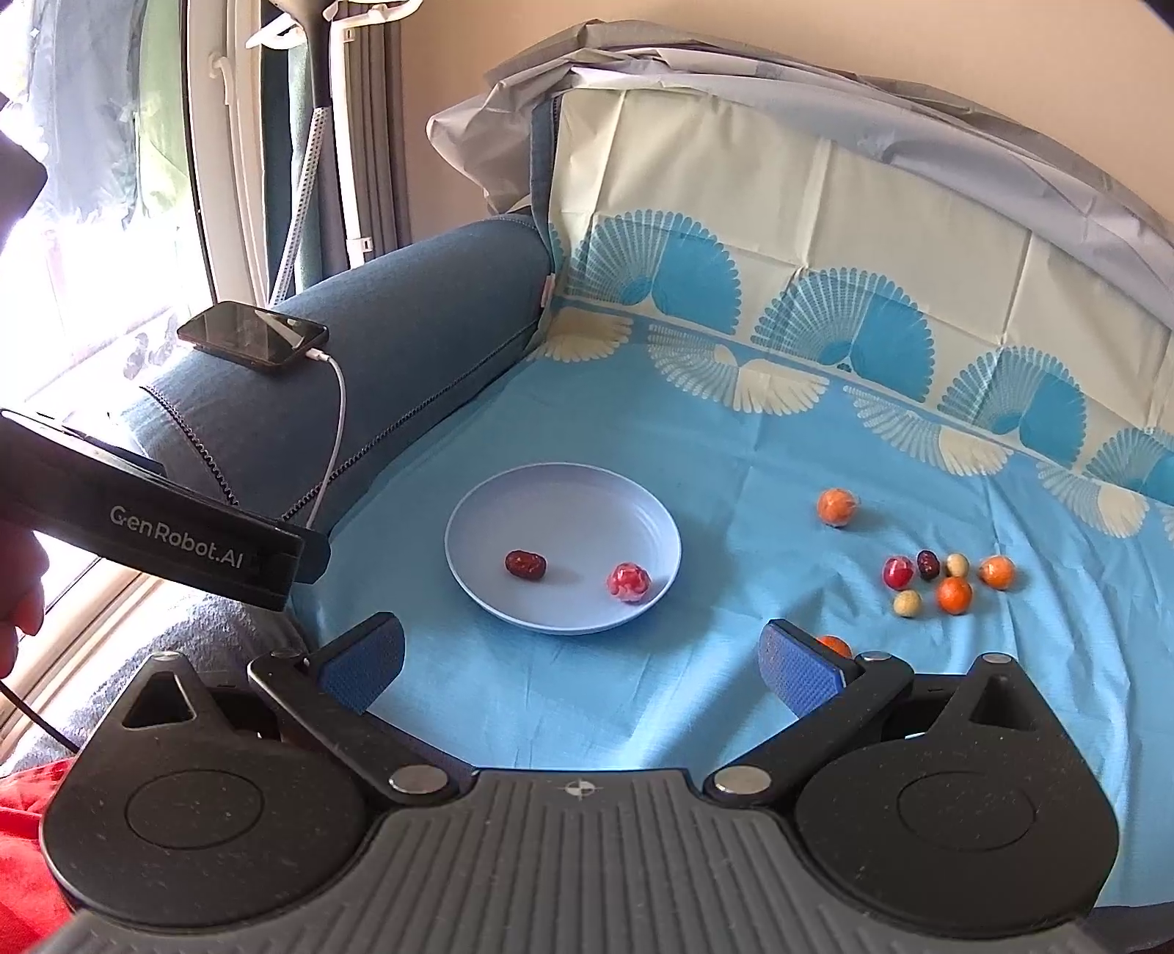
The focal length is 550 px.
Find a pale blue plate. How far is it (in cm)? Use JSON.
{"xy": [514, 507], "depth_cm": 49.3}
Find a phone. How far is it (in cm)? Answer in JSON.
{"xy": [254, 336], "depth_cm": 41.4}
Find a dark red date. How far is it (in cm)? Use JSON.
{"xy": [525, 563], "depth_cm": 43.0}
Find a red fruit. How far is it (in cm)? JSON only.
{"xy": [896, 573], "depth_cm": 43.6}
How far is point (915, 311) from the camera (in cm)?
62.3
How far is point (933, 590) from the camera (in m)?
0.439
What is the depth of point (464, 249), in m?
0.660
